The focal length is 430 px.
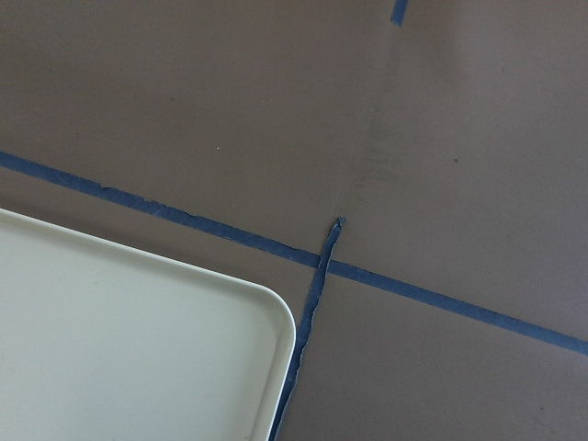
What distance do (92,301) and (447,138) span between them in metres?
0.29

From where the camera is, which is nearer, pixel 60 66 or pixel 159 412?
pixel 159 412

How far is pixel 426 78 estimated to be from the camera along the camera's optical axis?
346 millimetres

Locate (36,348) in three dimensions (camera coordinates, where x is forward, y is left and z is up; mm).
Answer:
(279, 169, -82)

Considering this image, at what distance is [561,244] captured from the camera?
1.119 ft

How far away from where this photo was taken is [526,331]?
0.33 m

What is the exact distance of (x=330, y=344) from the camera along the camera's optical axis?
1.004 feet

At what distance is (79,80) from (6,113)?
0.05 m

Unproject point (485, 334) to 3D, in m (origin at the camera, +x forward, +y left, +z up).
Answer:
(0.322, -0.144, -0.084)

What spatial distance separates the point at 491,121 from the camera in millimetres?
348

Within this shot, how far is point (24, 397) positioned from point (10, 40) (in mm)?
249

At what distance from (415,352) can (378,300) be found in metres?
0.05

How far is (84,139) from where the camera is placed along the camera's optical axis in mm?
304

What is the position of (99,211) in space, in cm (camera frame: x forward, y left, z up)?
(29.8, 13.6, 0.8)

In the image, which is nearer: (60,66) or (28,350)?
(28,350)

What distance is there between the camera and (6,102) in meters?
0.30

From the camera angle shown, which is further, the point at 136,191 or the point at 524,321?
the point at 524,321

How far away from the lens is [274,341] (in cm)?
29.8

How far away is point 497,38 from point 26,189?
38.7 centimetres

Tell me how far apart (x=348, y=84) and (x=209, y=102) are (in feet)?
0.36

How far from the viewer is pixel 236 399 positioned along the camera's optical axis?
0.29m
